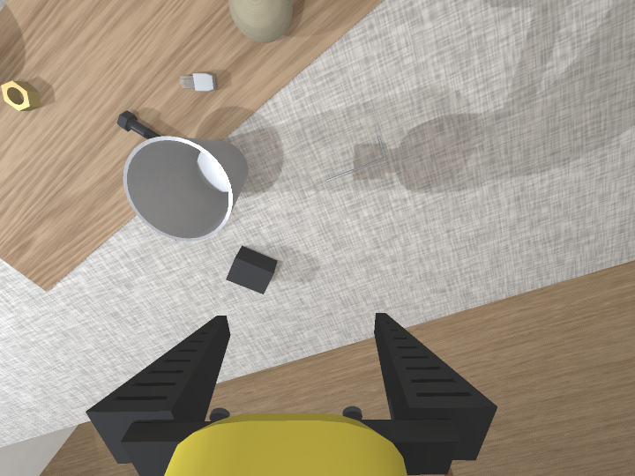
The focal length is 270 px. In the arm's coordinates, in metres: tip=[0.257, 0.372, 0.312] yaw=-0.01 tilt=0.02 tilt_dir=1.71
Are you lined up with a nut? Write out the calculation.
Nut: pixel (15, 98)
Where the gripper would land: (312, 189)
Error right in the image ≈ -0.322 m
Error up in the image ≈ 0.111 m
Image right, in the arm's axes = (cos(yaw), sin(yaw)) = (cos(-0.01), sin(-0.01)) = (1.000, -0.010)
Image up, in the arm's axes = (-sin(yaw), cos(yaw)) = (0.010, 1.000)
Move = error right × image right + error up × image up = -0.322 × (1.000, -0.010) + 0.111 × (0.010, 1.000) = (-0.321, 0.114) m
New position = tip + move = (0.257, 0.372) + (-0.321, 0.114) = (-0.064, 0.486) m
Distance to move = √((-0.321)² + 0.114²) = 0.341 m
Lined up (within 0.02 m)? 0.341 ≥ 0.02, so no
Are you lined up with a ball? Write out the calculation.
Ball: pixel (262, 18)
Where the gripper would land: (312, 189)
Error right in the image ≈ -0.037 m
Error up in the image ≈ 0.163 m
Image right, in the arm's axes = (cos(yaw), sin(yaw)) = (cos(-0.01), sin(-0.01)) = (1.000, -0.010)
Image up, in the arm's axes = (-sin(yaw), cos(yaw)) = (0.010, 1.000)
Move = error right × image right + error up × image up = -0.037 × (1.000, -0.010) + 0.163 × (0.010, 1.000) = (-0.035, 0.163) m
New position = tip + move = (0.257, 0.372) + (-0.035, 0.163) = (0.222, 0.535) m
Distance to move = √((-0.035)² + 0.163²) = 0.167 m
Lined up (within 0.02 m)? 0.167 ≥ 0.02, so no
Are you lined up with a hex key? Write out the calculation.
Hex key: pixel (363, 166)
Where the gripper would land: (312, 189)
Error right in the image ≈ 0.063 m
Error up in the image ≈ 0.028 m
Image right, in the arm's axes = (cos(yaw), sin(yaw)) = (cos(-0.01), sin(-0.01)) = (1.000, -0.010)
Image up, in the arm's axes = (-sin(yaw), cos(yaw)) = (0.010, 1.000)
Move = error right × image right + error up × image up = 0.063 × (1.000, -0.010) + 0.028 × (0.010, 1.000) = (0.063, 0.027) m
New position = tip + move = (0.257, 0.372) + (0.063, 0.027) = (0.320, 0.399) m
Distance to move = √(0.063² + 0.027²) = 0.069 m
Lined up (within 0.02 m)? 0.069 ≥ 0.02, so no
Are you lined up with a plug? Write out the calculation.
Plug: pixel (198, 82)
Where the gripper would land: (312, 189)
Error right in the image ≈ -0.116 m
Error up in the image ≈ 0.120 m
Image right, in the arm's axes = (cos(yaw), sin(yaw)) = (cos(-0.01), sin(-0.01)) = (1.000, -0.010)
Image up, in the arm's axes = (-sin(yaw), cos(yaw)) = (0.010, 1.000)
Move = error right × image right + error up × image up = -0.116 × (1.000, -0.010) + 0.120 × (0.010, 1.000) = (-0.115, 0.121) m
New position = tip + move = (0.257, 0.372) + (-0.115, 0.121) = (0.142, 0.493) m
Distance to move = √((-0.115)² + 0.121²) = 0.167 m
Lined up (within 0.02 m)? 0.167 ≥ 0.02, so no
